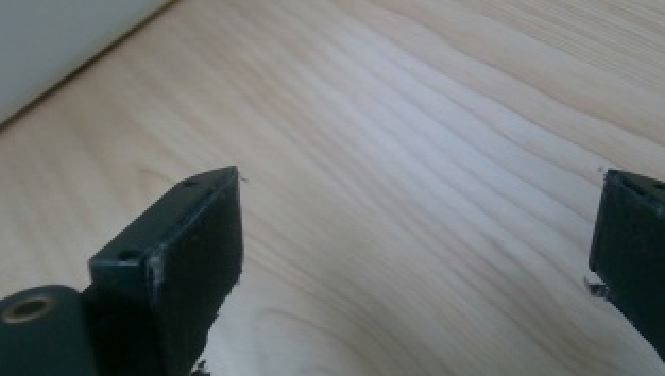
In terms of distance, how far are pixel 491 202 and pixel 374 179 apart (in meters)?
0.04

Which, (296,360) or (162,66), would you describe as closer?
(296,360)

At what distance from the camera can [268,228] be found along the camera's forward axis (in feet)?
0.49

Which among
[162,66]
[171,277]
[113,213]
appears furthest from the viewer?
[162,66]

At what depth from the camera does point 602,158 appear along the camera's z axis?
5.11 inches

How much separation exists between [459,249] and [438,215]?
0.01m

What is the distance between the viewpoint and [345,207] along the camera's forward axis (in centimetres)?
14.5

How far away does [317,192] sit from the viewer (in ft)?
0.49

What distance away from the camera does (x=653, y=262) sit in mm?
75

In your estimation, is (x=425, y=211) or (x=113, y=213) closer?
(x=425, y=211)

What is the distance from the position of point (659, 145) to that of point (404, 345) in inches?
3.69

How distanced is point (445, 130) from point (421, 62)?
3.2 centimetres

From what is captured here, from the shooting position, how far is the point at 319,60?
17.9 centimetres

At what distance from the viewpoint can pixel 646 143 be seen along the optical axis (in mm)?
128

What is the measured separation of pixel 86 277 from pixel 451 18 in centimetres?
15.7

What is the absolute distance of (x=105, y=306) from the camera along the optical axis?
0.07 metres

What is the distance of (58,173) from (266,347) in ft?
0.38

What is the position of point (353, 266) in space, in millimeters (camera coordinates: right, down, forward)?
(7, 23, 135)

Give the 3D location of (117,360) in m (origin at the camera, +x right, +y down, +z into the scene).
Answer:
(-0.031, 0.025, 0.070)

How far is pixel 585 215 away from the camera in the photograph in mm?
124

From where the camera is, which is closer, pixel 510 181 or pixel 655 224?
pixel 655 224

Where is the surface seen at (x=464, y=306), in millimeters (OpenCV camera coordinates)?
(35, 32, 121)

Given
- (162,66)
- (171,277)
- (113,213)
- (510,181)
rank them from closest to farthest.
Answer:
(171,277) < (510,181) < (113,213) < (162,66)
